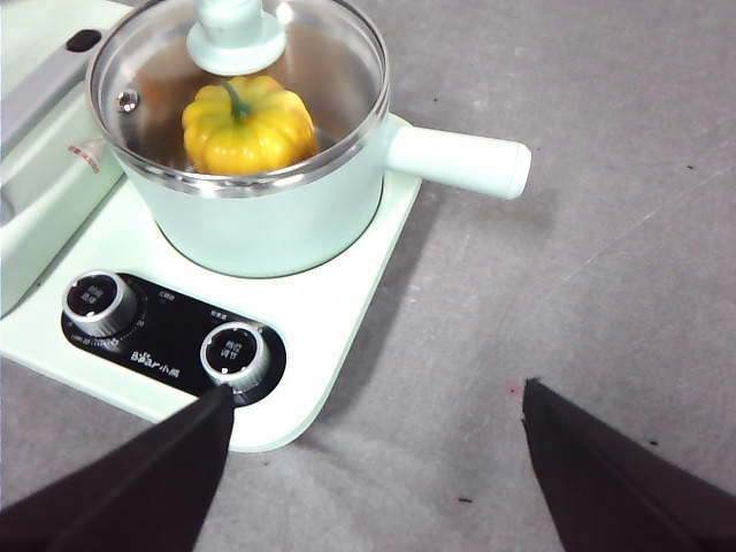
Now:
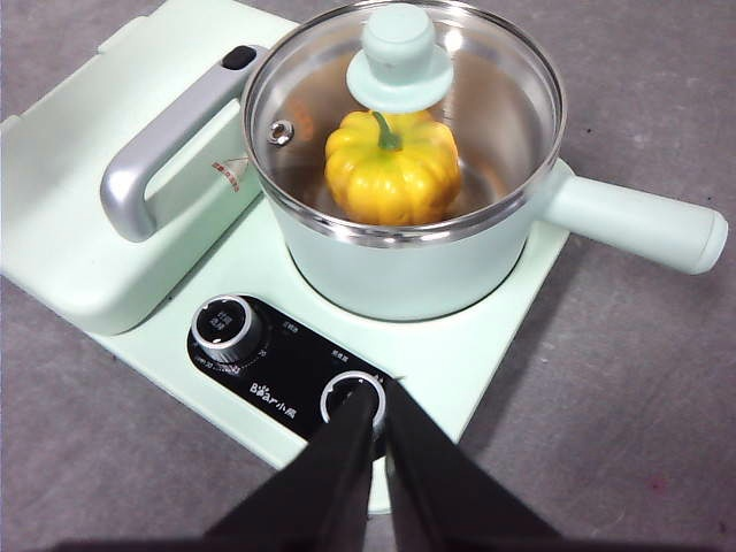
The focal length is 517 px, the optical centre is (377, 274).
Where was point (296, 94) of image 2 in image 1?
[145, 72]
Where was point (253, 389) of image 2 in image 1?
[134, 357]
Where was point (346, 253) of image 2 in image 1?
[211, 209]
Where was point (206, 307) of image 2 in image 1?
[75, 284]
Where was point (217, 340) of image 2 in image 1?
[91, 313]
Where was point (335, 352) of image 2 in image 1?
[213, 312]
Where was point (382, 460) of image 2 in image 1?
[267, 399]
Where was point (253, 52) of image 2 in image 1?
[98, 34]
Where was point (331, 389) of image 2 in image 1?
[210, 341]
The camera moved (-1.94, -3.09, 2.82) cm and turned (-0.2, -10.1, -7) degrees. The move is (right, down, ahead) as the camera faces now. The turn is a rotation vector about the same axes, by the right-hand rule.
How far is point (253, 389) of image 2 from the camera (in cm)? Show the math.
Match in image 1: (134, 357)
Lens distortion: small
Without the rotation = (134, 357) rotated by (0.2, 10.1, 7) degrees = (230, 327)
Shift in y = 327 - 389 = -62 px
Pixels from centre = 327 - 274 = 53 px
Depth = (focal length * move down - pixels from centre * move ahead) / shift = (517 * (-3.09) - 53 * 2.82) / (-62) = (-1597.53 - 149.46) / (-62) = -1746.99 / (-62) = 28.2 cm
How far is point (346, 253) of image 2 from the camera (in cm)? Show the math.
Match in image 1: (211, 209)
Lens distortion: small
Without the rotation = (211, 209) rotated by (0.2, 10.1, 7) degrees = (316, 196)
Shift in y = 196 - 253 = -57 px
Pixels from centre = 196 - 274 = -78 px
Depth = (focal length * move down - pixels from centre * move ahead) / shift = (517 * (-3.09) - (-78) * 2.82) / (-57) = (-1597.53 - (-219.96)) / (-57) = -1377.57 / (-57) = 24.2 cm
